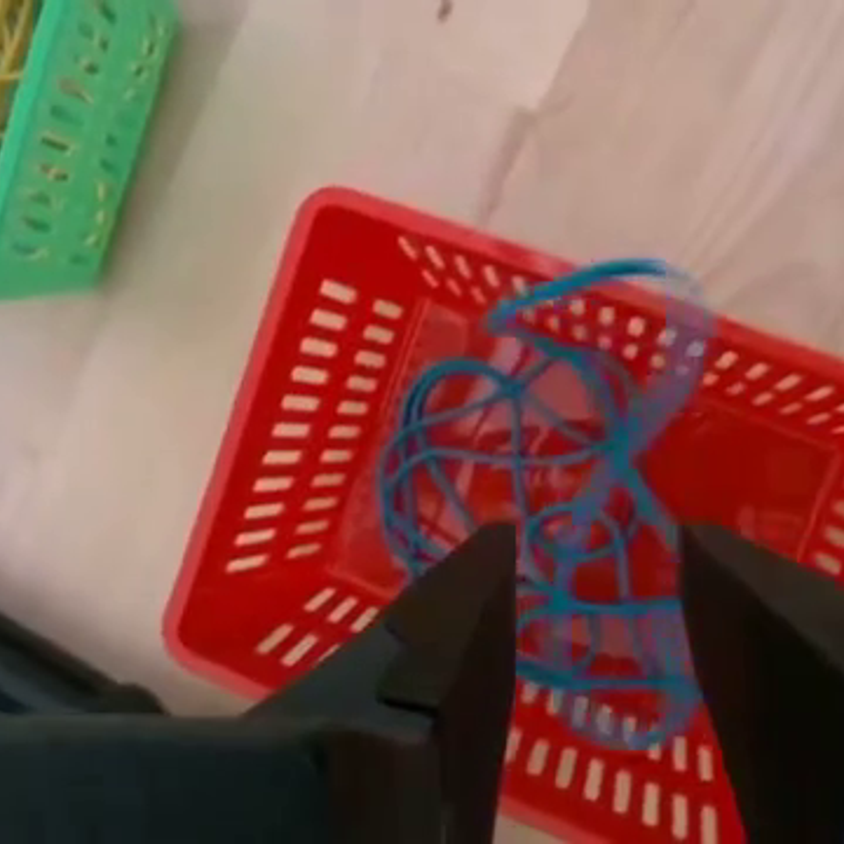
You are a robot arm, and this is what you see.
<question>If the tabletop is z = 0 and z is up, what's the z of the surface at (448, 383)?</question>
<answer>It's 0.0 centimeters up.</answer>
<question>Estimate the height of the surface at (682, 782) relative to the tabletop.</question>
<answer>Its height is 1.7 centimeters.</answer>
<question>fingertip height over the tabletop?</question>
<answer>The tips are 10.0 centimeters up.</answer>
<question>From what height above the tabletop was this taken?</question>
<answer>The camera is at 20.9 centimeters.</answer>
